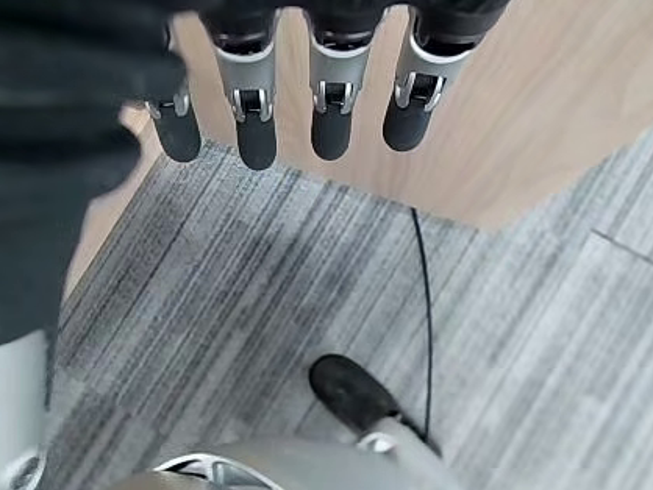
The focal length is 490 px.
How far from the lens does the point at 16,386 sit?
0.205ft

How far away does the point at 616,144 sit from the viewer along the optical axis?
0.369 metres

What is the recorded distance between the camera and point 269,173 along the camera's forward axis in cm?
65.2

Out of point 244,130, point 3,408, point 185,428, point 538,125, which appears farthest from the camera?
point 185,428

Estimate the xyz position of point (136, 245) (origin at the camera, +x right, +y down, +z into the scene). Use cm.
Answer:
(-25.3, 0.0, 62.8)

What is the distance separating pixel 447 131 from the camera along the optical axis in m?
0.422

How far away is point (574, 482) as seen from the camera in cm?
62.4

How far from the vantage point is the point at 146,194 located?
0.638 metres

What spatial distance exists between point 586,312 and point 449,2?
646 mm

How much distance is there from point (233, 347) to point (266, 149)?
0.475m

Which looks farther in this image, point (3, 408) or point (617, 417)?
point (617, 417)

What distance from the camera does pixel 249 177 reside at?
65.0 centimetres

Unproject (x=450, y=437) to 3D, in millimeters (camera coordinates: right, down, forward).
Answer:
(147, 234, 622)

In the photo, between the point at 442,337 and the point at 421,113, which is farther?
the point at 442,337

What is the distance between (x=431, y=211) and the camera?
24.04 inches

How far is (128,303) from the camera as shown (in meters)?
0.616

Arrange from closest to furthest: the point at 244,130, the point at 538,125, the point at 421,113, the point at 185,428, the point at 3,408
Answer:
the point at 3,408 < the point at 421,113 < the point at 244,130 < the point at 538,125 < the point at 185,428

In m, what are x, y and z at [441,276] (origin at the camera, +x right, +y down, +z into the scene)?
(0.140, 0.041, 0.649)

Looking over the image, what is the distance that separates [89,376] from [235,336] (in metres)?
0.201

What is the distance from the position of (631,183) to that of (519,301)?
7.86 inches

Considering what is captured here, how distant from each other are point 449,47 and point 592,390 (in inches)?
24.87

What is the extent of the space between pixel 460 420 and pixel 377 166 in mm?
327

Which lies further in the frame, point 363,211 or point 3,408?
point 363,211
